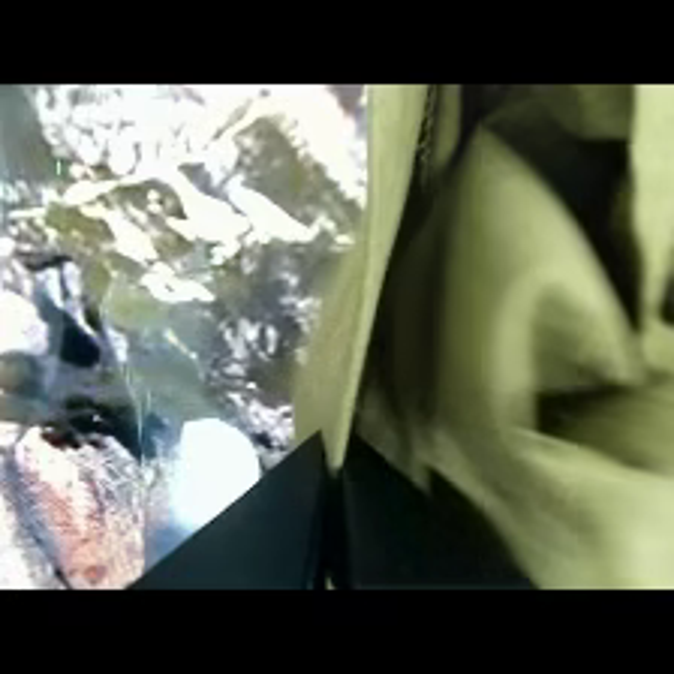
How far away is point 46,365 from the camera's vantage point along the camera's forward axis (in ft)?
0.725

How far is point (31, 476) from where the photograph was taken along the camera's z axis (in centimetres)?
23.8

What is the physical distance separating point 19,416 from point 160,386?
0.147 ft

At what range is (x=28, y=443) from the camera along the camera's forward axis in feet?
0.762

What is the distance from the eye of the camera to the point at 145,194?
0.669 ft

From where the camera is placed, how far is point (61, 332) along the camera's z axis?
0.217 meters

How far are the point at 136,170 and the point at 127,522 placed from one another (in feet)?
0.410

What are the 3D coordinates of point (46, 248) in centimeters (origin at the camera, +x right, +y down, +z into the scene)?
(-7.6, -2.8, 20.5)

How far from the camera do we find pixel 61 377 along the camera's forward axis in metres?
0.224

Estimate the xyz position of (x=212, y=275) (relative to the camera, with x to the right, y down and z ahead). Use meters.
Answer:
(-0.031, -0.022, 0.220)

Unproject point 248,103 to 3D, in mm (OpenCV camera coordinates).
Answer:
(-19, -67, 199)

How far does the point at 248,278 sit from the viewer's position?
22.3 cm

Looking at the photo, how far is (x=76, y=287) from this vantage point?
0.695 ft

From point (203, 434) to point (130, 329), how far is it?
4.7 centimetres

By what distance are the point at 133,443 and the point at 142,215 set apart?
7.9 centimetres

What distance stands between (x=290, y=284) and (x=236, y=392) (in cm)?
4.2

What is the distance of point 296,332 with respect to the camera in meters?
0.236

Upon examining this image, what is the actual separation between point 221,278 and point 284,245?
0.072ft
